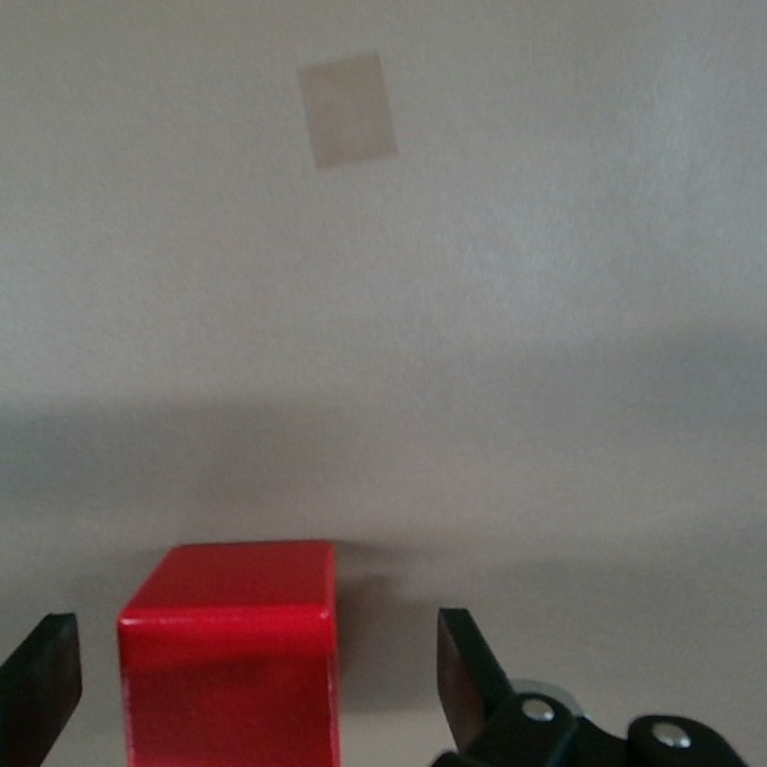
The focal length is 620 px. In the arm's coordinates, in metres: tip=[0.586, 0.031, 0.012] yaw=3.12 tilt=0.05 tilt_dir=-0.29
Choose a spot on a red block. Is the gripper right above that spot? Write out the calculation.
Red block: at (230, 652)
Where the gripper would land: (261, 624)
Gap right in the image ≈ -0.003 m
Gap up in the image ≈ 0.006 m (measured in the arm's xy plane; from this camera angle, the point appears below the landing spot)
Image right, in the arm's axes = (cos(yaw), sin(yaw)) = (cos(3.12), sin(3.12)) = (-1.000, 0.022)
Image up, in the arm's axes = (-sin(yaw), cos(yaw)) = (-0.022, -1.000)
Move = gap right · image right + gap up · image up = -0.003 · (-1.000, 0.022) + 0.006 · (-0.022, -1.000) = (0.003, -0.006) m
Target = tip + move = (0.586, 0.031) + (0.003, -0.006) = (0.589, 0.025) m
Length of the move = √(0.003² + (-0.006)²) = 0.007 m
Lined up (within 0.02 m)? 0.007 < 0.02, so yes
